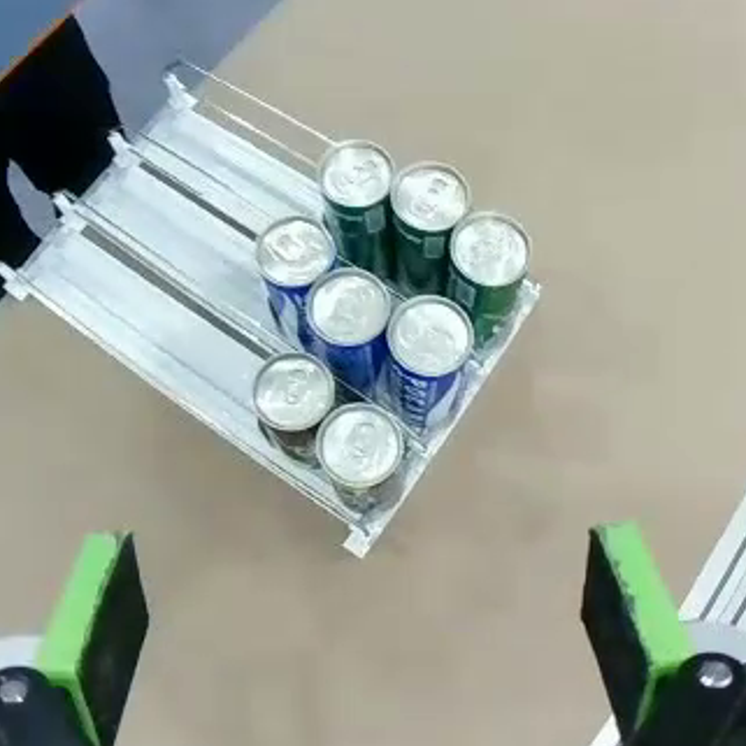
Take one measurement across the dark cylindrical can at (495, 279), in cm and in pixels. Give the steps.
Real size ≈ 4.5 cm
Endpoints: (450, 275), (522, 282)
Size in the image = √((522 - 450)² + (282 - 275)²) = 72 px
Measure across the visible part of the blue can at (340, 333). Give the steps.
Real size ≈ 4.2 cm
Endpoints: (314, 333), (384, 333)
Size in the image = 384 - 314 = 70 px
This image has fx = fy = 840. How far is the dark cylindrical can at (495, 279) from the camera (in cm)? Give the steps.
Depth = focal length × real size / size in the image = 840 × 4.5 / 72 = 52.5 cm
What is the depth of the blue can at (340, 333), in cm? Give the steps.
Depth = focal length × real size / size in the image = 840 × 4.2 / 70 = 50.4 cm
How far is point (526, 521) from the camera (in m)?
0.593
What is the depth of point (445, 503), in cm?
60.2
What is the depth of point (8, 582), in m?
0.587
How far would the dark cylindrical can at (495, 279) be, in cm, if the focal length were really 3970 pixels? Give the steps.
Depth = focal length × real size / size in the image = 3970 × 4.5 / 72 = 248.1 cm
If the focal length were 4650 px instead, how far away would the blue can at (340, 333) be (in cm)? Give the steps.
Depth = focal length × real size / size in the image = 4650 × 4.2 / 70 = 279.0 cm
